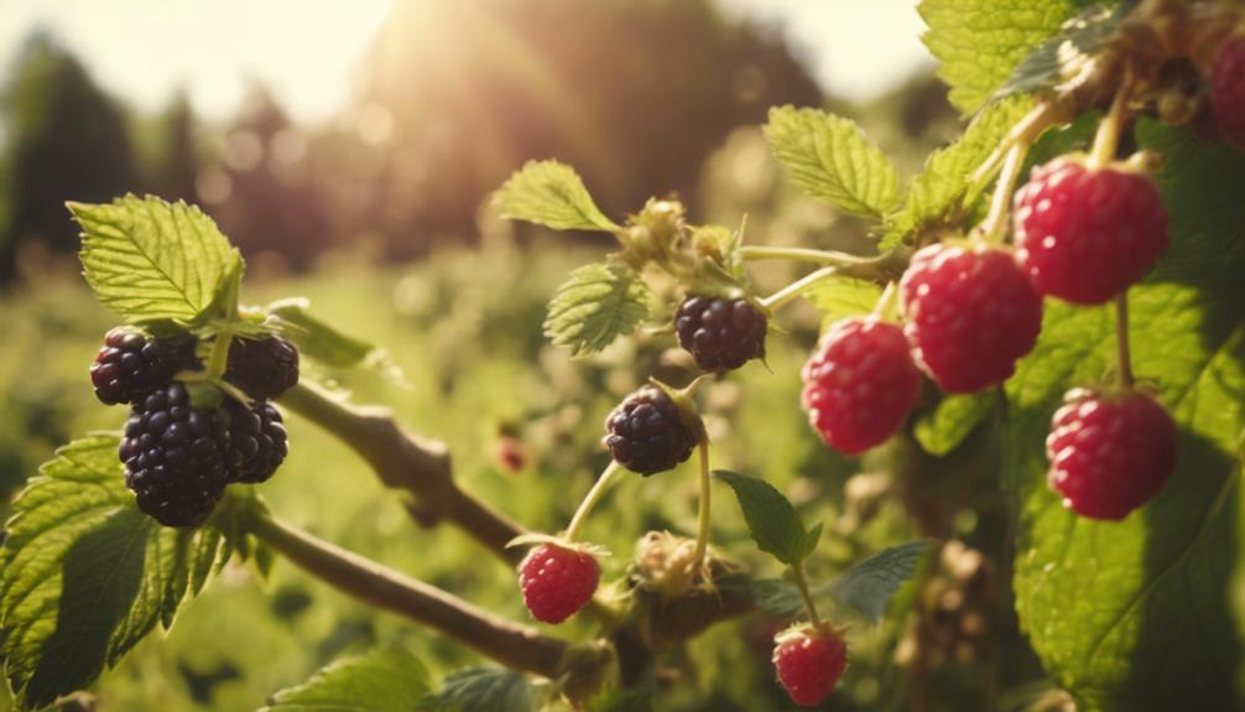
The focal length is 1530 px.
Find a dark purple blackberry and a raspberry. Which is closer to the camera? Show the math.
Dark purple blackberry: pixel (176, 457), depth: about 22.4 cm
Raspberry: pixel (1087, 229), depth: about 18.3 cm
Compare the depths: 18.3 < 22.4
Closer: raspberry
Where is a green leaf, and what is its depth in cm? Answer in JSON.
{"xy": [154, 258], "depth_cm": 23.7}
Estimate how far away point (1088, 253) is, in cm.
18.3
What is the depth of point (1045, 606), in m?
0.27
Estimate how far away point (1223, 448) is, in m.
0.26
